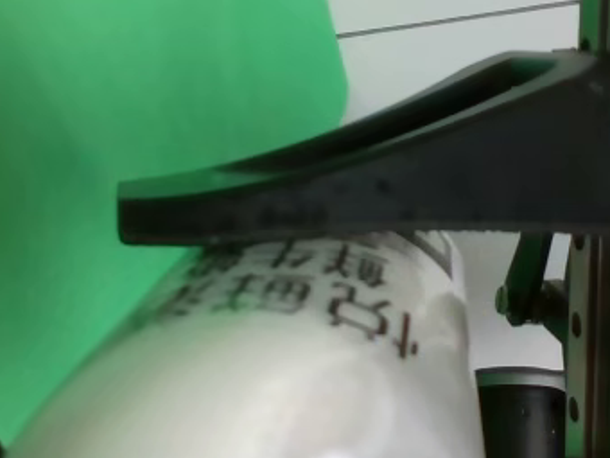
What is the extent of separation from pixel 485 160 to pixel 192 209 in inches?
1.71

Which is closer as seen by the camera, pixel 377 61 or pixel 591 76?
pixel 591 76

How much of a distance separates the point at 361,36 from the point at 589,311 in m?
0.564

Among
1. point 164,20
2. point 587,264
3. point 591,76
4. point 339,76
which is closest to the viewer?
point 591,76

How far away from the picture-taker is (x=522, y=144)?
0.160 metres

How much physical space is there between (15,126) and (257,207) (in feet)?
0.942

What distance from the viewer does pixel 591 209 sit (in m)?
0.161

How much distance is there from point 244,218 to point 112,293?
0.330m

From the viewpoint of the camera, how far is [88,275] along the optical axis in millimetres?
462

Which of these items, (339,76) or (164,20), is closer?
(164,20)

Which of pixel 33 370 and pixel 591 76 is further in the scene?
pixel 33 370

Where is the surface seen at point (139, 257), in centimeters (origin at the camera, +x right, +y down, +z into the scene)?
(-7.5, 1.3, 49.7)

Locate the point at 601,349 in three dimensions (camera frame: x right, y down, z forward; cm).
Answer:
(5.4, 2.2, 19.7)

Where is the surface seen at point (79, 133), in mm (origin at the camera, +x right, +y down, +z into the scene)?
(-93, -40, 460)

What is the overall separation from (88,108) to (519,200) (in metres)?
0.334

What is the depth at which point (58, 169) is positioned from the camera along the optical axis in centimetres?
44.6

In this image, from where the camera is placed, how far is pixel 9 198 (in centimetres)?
41.8

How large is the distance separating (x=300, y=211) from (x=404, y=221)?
0.015 meters

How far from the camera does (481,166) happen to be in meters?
0.159

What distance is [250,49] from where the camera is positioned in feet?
2.003

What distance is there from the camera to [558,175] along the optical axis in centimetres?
16.0

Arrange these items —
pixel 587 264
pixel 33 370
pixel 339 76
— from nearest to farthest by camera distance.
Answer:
pixel 587 264, pixel 33 370, pixel 339 76

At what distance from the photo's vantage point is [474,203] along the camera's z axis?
0.160 meters
